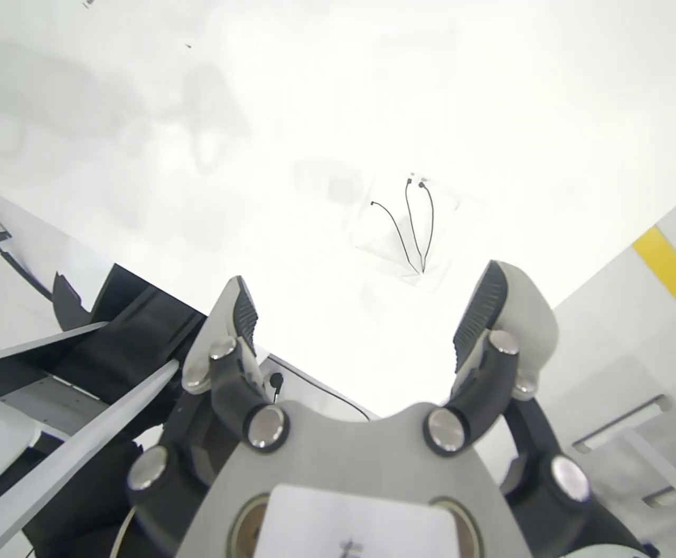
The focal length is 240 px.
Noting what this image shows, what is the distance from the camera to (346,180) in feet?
0.760

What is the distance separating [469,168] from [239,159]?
8.75 inches

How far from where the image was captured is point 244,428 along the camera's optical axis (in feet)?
0.197

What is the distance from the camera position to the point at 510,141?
21.9 cm

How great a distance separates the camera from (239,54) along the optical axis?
7.81 inches

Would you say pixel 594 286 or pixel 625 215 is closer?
pixel 625 215

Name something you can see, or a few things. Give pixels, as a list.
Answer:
- zip ties (412, 226)

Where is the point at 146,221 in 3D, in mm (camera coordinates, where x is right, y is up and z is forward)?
(-221, 41, 246)

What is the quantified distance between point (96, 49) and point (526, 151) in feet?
1.275

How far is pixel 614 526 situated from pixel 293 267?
2264mm

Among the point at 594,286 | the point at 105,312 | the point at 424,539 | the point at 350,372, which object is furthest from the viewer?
the point at 594,286

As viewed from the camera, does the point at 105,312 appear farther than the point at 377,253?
Yes

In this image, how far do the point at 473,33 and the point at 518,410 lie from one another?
0.871ft

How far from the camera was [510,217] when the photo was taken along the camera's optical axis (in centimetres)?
24.2

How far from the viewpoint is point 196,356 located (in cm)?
8.5

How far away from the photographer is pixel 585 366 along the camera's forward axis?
3.692ft

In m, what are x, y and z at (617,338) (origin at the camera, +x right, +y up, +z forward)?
(1.182, -0.354, 1.074)

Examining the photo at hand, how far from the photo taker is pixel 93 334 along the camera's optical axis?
22.34 inches
